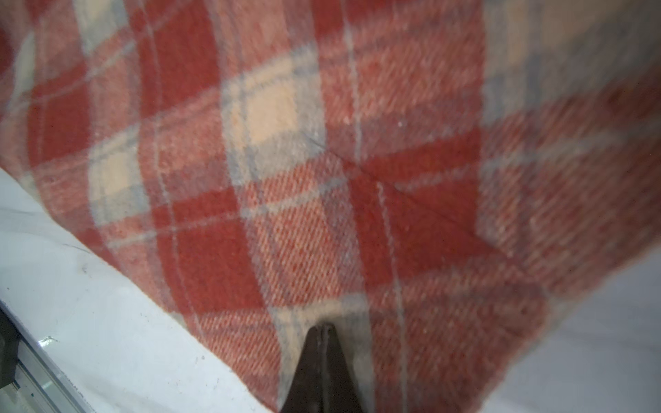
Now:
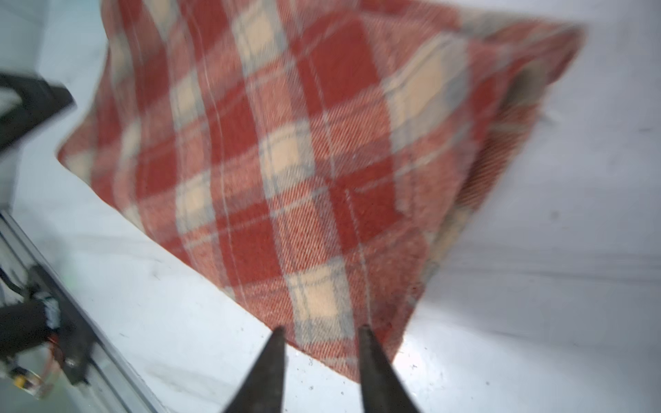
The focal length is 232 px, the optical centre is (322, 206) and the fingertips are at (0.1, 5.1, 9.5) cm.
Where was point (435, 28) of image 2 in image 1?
out of view
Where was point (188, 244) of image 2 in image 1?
[111, 243]
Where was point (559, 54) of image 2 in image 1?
out of view
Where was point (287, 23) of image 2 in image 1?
out of view
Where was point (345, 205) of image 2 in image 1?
[375, 211]
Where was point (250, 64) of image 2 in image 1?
out of view
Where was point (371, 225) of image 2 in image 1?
[420, 252]
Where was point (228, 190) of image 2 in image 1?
[164, 162]
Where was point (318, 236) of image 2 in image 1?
[329, 257]
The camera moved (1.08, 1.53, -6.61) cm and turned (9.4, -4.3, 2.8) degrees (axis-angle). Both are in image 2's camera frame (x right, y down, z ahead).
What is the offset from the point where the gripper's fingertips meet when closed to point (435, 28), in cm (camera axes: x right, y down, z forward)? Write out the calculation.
In image 1: out of view, so can't triangulate
Depth ≈ 12.6 cm
Right of the camera ≈ 6.2 cm
Down from the camera ≈ -9.1 cm
Offset = (right, down, depth) - fingertips = (6.2, -9.1, 12.6) - (0.1, 5.1, 9.5) = (6.1, -14.2, 3.1) cm
Would the fingertips close on that exact spot? no
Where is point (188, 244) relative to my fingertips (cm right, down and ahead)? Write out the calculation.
In image 1: (111, 243)
Lens distortion: small
Without the rotation = (111, 243) rotated by (-9.4, 4.3, -2.8) degrees = (136, 290)
Disparity in x = 136 - 188 = -52 px
Pixels from centre = 136 - 322 = -186 px
Depth = (focal length * move right - pixels from centre * move ahead) / disparity = (232 * 1.08 - (-186) * (-6.61)) / (-52) = (250.56 - 1229.46) / (-52) = -978.9 / (-52) = 18.8 cm
Right of the camera ≈ -10.9 cm
Down from the camera ≈ 2.9 cm
Offset = (right, down, depth) - fingertips = (-10.9, 2.9, 18.8) - (0.1, 5.1, 9.5) = (-11.0, -2.2, 9.3) cm
Would the fingertips close on that exact spot? no
